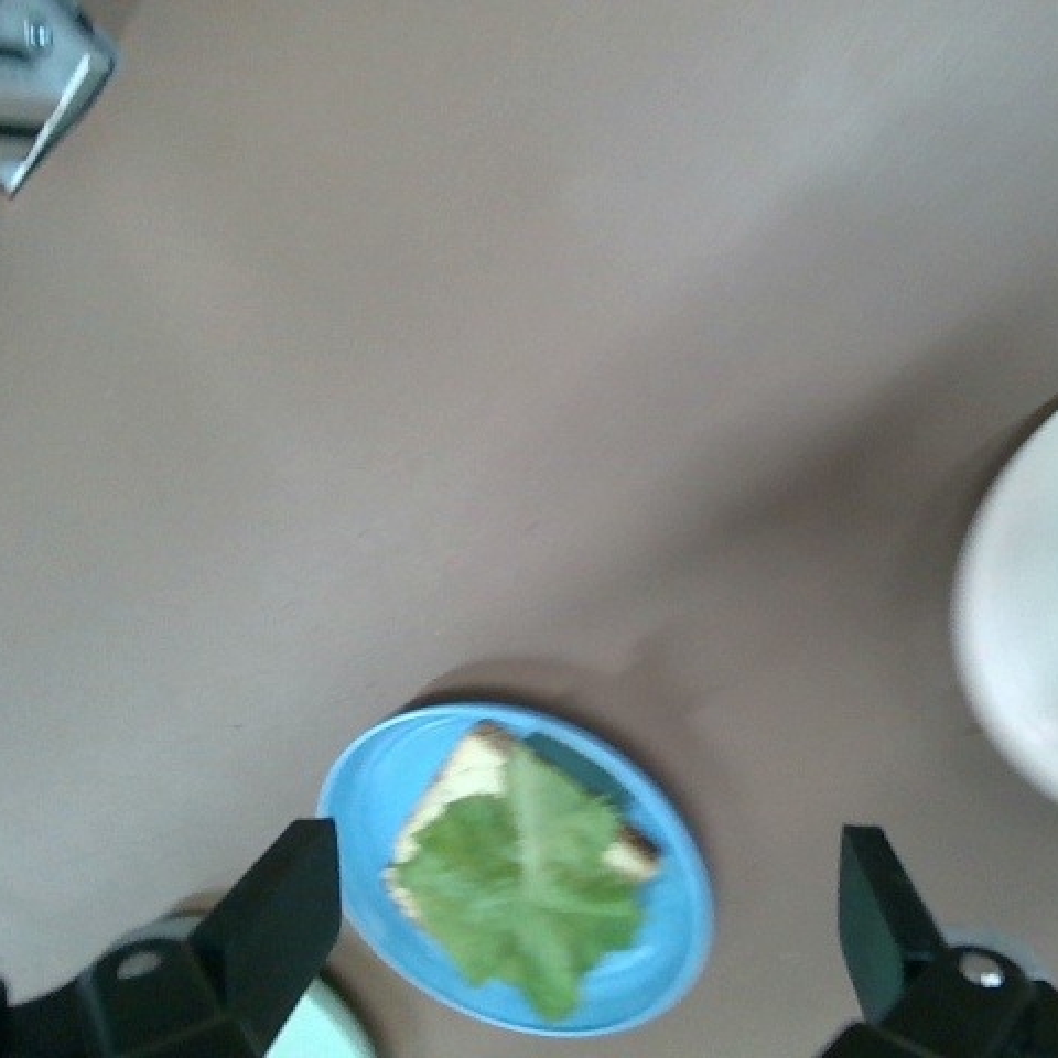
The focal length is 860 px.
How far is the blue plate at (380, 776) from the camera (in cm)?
41.8
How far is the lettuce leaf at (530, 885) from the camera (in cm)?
41.6
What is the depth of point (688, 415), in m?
0.33
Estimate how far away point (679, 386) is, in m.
0.33
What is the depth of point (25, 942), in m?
0.57
